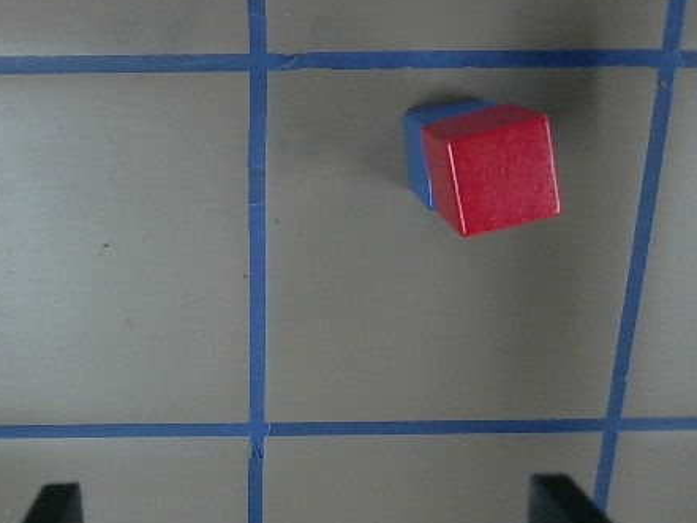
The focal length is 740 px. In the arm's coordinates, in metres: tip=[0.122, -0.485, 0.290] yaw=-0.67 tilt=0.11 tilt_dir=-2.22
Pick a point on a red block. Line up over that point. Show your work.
Red block: at (490, 163)
Where the gripper would land: (265, 218)
Error right in the image ≈ 0.103 m
Error up in the image ≈ 0.045 m
Image right, in the arm's axes = (cos(yaw), sin(yaw)) = (cos(-0.67), sin(-0.67)) = (0.784, -0.621)
Image up, in the arm's axes = (-sin(yaw), cos(yaw)) = (0.621, 0.784)
Move = error right × image right + error up × image up = 0.103 × (0.784, -0.621) + 0.045 × (0.621, 0.784) = (0.109, -0.029) m
New position = tip + move = (0.122, -0.485) + (0.109, -0.029) = (0.231, -0.514) m
Distance to move = √(0.109² + (-0.029)²) = 0.113 m
Lined up before the move (within 0.02 m)? 0.113 ≥ 0.02, so no
